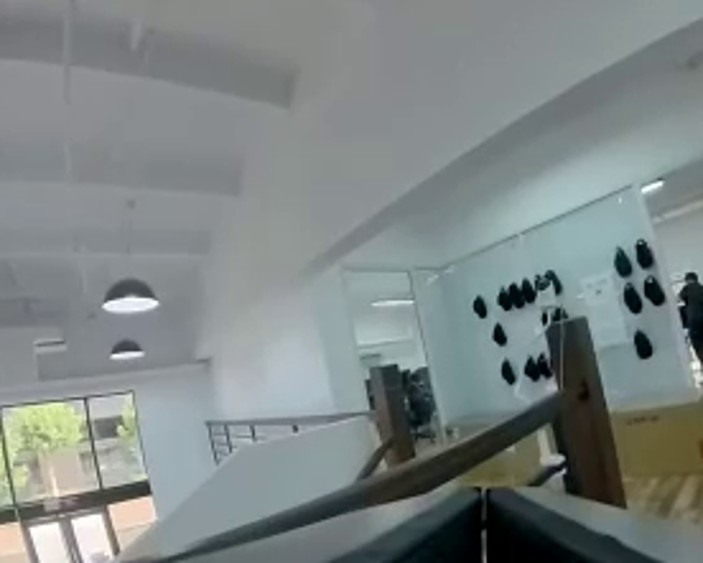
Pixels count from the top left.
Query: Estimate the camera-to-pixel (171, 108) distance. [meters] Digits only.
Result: 3.25
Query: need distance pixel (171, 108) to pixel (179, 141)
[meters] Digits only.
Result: 0.47
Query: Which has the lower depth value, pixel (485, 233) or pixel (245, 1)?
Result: pixel (245, 1)
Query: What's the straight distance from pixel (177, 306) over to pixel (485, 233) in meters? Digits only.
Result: 4.55
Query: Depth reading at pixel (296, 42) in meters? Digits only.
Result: 2.82
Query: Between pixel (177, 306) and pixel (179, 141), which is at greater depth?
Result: pixel (177, 306)
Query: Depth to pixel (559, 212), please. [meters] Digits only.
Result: 3.19
